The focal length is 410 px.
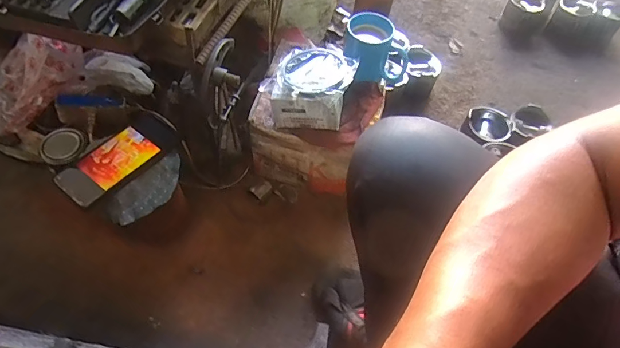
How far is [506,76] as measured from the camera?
40.84 inches

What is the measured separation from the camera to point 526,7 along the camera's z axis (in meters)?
1.08

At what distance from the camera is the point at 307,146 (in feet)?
2.28

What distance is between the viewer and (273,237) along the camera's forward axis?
0.75m

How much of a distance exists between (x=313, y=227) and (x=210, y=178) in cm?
21.8

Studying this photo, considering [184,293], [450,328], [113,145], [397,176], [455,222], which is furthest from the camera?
[184,293]

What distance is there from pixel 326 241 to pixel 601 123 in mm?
524

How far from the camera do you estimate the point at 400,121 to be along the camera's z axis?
0.36 meters

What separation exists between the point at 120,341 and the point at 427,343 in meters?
0.58

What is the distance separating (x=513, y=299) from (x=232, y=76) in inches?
17.38

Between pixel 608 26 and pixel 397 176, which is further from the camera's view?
pixel 608 26

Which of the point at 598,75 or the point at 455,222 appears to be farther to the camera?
the point at 598,75

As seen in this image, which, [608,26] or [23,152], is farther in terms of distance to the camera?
[608,26]

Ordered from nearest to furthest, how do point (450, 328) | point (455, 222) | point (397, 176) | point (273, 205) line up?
point (450, 328)
point (455, 222)
point (397, 176)
point (273, 205)

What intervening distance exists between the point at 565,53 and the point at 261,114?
0.88 m

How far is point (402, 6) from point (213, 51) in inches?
31.18

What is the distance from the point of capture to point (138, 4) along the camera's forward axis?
1.669ft

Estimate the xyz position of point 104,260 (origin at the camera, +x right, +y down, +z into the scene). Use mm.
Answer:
(-351, 148, 693)

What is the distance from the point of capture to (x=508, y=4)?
3.512 ft

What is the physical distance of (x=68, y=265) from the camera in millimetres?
680

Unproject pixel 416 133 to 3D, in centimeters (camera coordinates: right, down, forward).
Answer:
(8.8, -3.4, 33.4)

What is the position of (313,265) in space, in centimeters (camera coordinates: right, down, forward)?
(0.6, 16.5, 72.9)

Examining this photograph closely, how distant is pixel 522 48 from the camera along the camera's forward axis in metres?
1.09
